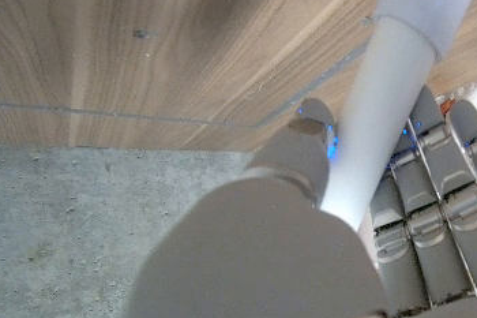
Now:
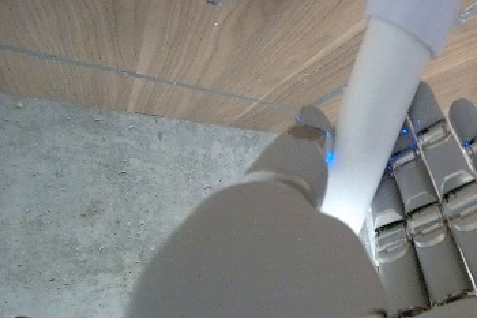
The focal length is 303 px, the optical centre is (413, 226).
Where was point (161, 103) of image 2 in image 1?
[104, 134]
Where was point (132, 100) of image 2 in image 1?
[72, 135]
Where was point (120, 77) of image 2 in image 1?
[55, 113]
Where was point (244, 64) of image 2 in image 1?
[185, 89]
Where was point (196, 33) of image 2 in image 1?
[129, 65]
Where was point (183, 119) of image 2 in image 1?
[131, 148]
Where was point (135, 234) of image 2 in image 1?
[92, 271]
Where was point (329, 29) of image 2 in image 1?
[263, 49]
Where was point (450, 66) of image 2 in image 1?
hidden
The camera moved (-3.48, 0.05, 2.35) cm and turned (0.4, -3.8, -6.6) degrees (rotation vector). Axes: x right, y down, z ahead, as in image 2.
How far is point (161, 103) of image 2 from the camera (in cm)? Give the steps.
In image 1: (104, 134)
Lens distortion: small, but non-square pixels can throw off triangulation
Depth ≈ 57.6 cm
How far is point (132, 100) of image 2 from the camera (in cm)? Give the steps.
In image 1: (72, 135)
Lens distortion: small, but non-square pixels can throw off triangulation
Depth ≈ 55.7 cm
